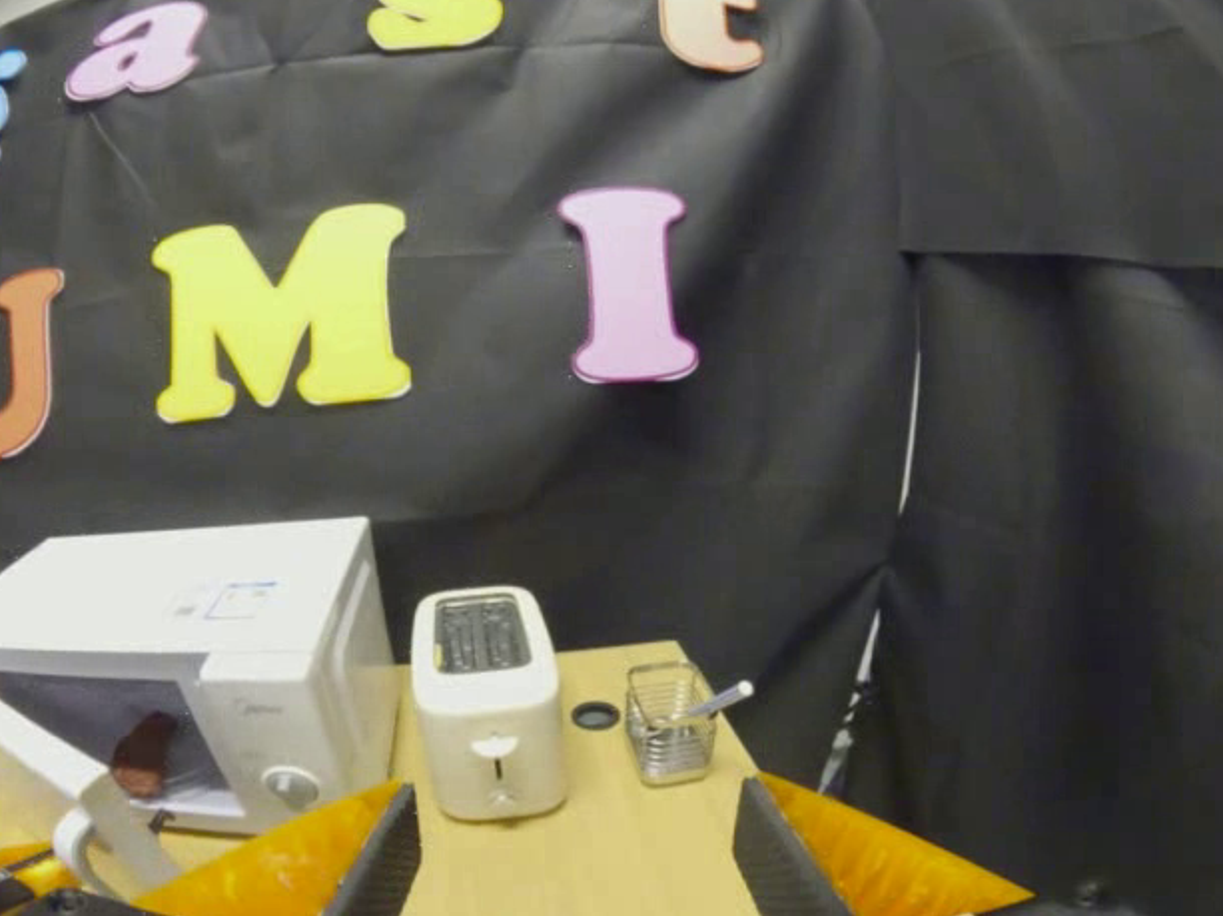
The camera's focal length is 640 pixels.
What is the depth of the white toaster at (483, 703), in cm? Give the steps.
True size ~ 11.8 cm
Edge pixels: (418, 711), (559, 695)
Apparent size = sqrt((559 - 418)**2 + (711 - 695)**2) = 142 px
Distance from the camera = focal length * true size / apparent size = 640 * 11.8 / 142 = 53.2 cm
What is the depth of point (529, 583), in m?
0.915
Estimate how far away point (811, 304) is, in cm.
80.8
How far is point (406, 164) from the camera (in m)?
0.700
